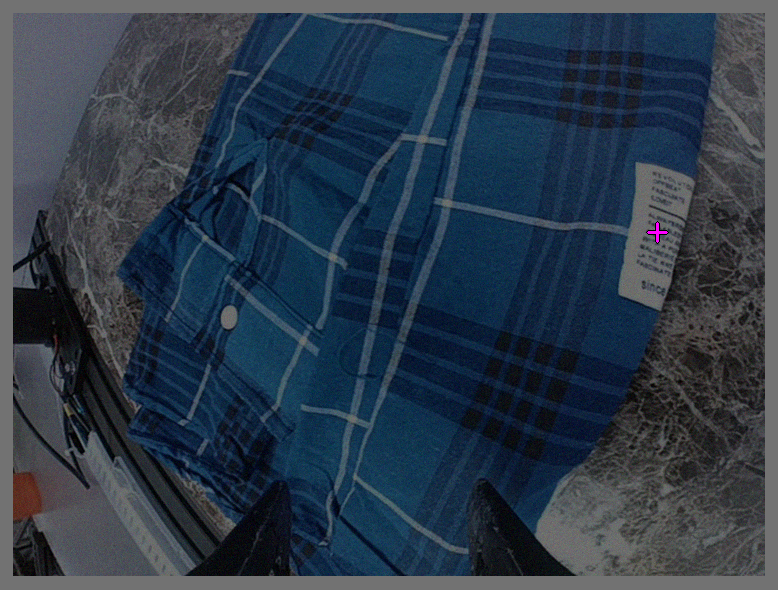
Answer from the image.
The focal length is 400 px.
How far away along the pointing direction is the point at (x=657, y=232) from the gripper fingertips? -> About 51mm
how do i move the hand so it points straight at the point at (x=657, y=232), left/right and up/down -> 95mm to the right / 58mm up
